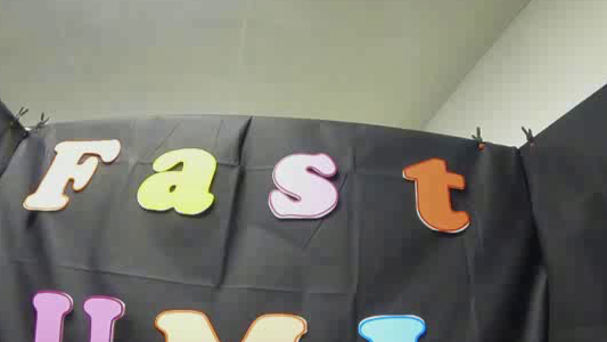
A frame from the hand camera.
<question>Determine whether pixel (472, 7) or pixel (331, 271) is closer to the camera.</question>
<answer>The nearer one is pixel (331, 271).</answer>
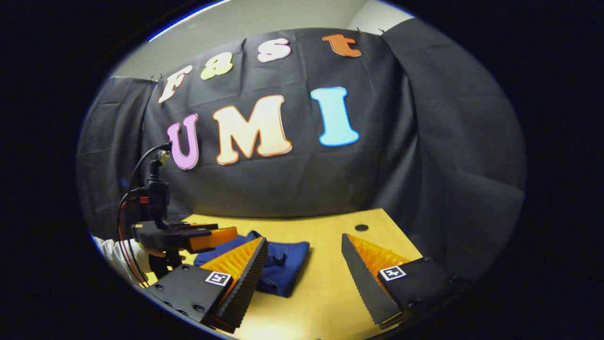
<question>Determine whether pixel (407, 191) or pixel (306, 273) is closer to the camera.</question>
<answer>The nearer one is pixel (306, 273).</answer>
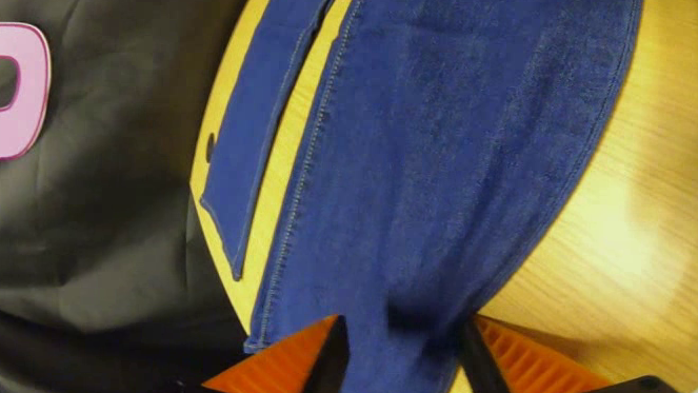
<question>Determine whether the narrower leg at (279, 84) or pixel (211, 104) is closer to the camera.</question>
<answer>The nearer one is the narrower leg at (279, 84).</answer>
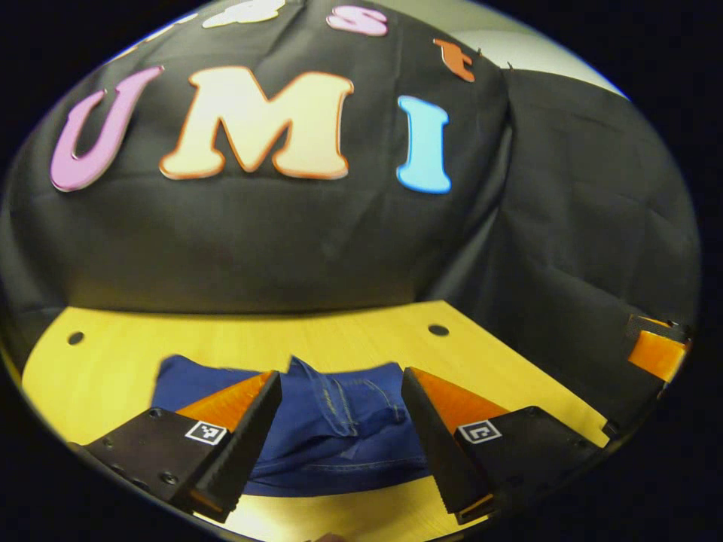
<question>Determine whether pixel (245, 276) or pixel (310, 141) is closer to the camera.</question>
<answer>The nearer one is pixel (310, 141).</answer>
